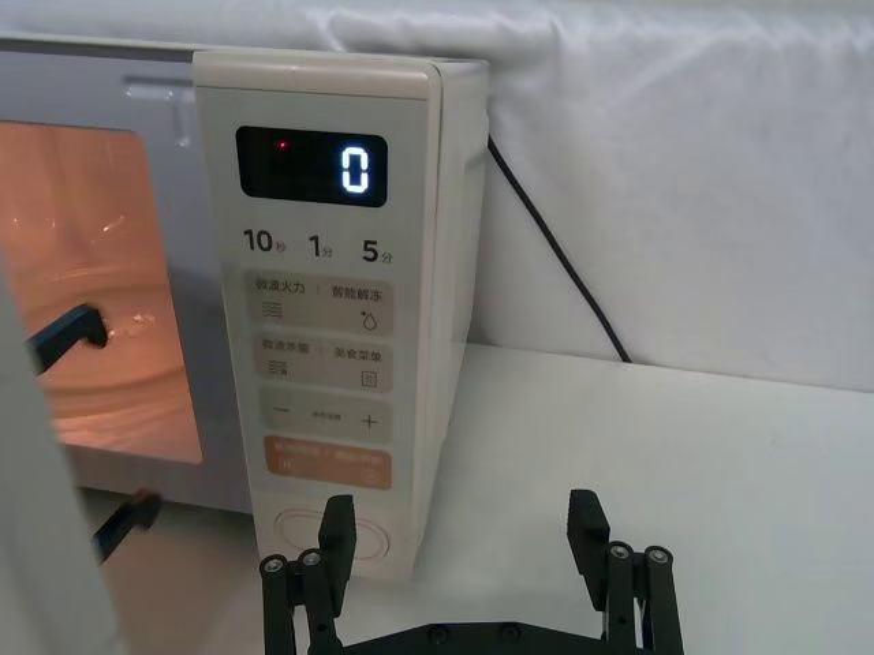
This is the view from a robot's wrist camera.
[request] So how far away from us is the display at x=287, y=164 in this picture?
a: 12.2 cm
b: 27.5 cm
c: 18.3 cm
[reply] c
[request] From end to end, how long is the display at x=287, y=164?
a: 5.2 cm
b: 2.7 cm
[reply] a
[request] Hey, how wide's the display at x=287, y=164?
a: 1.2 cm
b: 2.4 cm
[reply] b
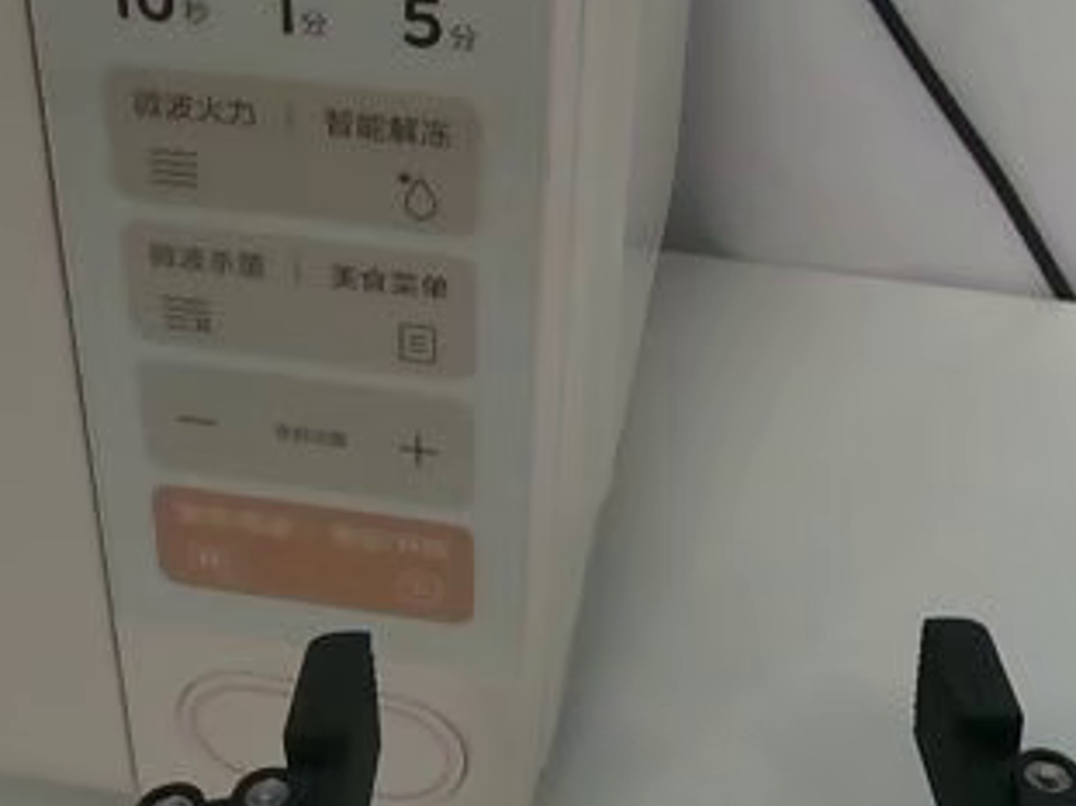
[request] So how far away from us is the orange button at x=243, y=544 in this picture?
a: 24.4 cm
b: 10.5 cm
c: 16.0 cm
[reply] a
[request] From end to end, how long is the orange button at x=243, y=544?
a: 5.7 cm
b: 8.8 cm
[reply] a
